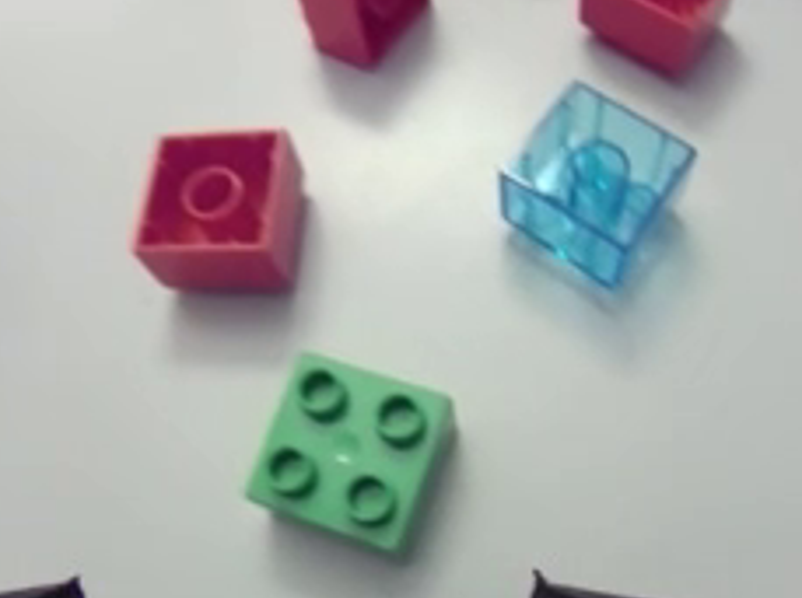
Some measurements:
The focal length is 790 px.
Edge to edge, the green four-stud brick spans 33 mm.
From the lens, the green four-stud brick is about 152 mm away.
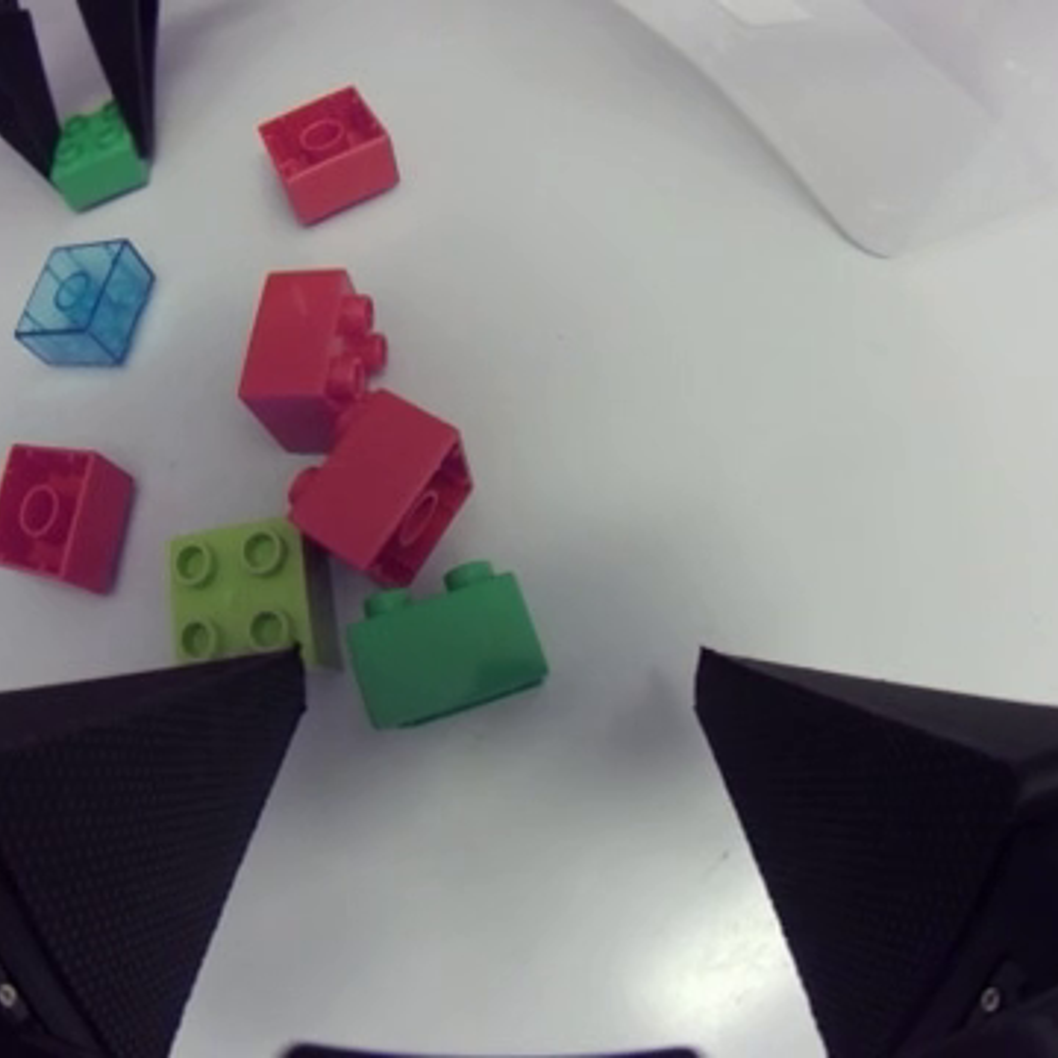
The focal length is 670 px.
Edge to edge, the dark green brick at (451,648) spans 21 mm.
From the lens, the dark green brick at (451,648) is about 114 mm away.
